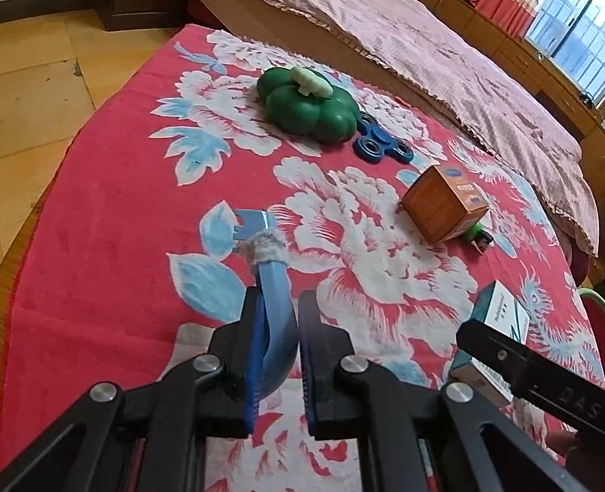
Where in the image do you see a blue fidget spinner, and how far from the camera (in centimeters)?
[377, 143], 29.7 centimeters

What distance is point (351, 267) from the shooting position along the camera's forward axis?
209 millimetres

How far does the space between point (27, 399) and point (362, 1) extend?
1.62 m

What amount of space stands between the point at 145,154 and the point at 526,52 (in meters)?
3.31

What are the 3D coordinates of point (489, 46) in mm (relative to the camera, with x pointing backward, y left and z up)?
(-2365, -1741, 1752)

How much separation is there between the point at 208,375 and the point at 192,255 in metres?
0.11

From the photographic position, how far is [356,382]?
0.244 feet

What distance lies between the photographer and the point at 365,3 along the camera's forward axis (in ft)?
3.94

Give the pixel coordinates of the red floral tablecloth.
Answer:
(112, 199)

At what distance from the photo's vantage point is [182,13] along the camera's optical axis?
131.8cm

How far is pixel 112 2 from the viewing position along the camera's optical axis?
1042 mm

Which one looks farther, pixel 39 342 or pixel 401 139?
pixel 401 139

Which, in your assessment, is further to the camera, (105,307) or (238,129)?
(238,129)

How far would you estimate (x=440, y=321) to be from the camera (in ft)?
0.71

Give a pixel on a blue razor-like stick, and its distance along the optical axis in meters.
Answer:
(267,270), 0.119 meters

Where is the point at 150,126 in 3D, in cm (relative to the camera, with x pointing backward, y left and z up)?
(-20.6, 10.4, 8.0)

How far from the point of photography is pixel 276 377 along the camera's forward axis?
0.11 m

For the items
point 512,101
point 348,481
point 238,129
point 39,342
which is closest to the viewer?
point 39,342

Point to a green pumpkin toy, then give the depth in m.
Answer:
(305,104), 0.249 m

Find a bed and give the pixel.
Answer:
(399, 27)

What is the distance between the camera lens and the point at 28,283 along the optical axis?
0.393 feet

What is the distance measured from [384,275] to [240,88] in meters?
0.20
